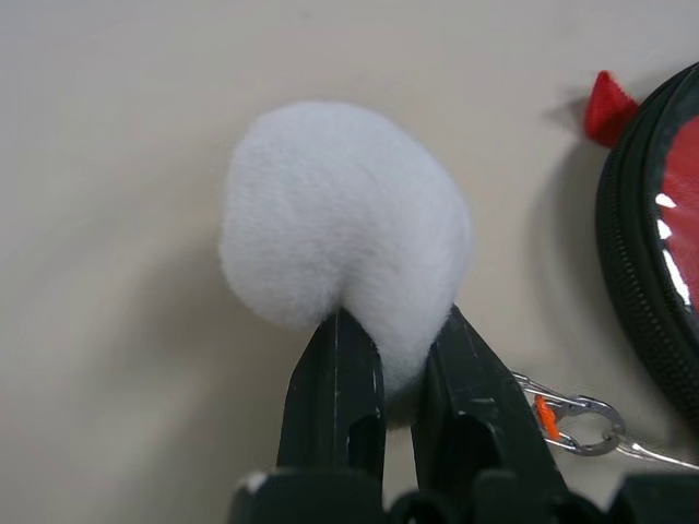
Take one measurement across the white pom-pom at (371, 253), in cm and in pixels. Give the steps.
True span ≈ 4.9 cm
Opposite edges: (235, 150), (448, 311)
Span in the image = √((448 - 235)² + (311 - 150)²) = 267 px
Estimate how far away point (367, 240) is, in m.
0.070
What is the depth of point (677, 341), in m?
0.110
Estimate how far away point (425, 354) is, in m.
0.070
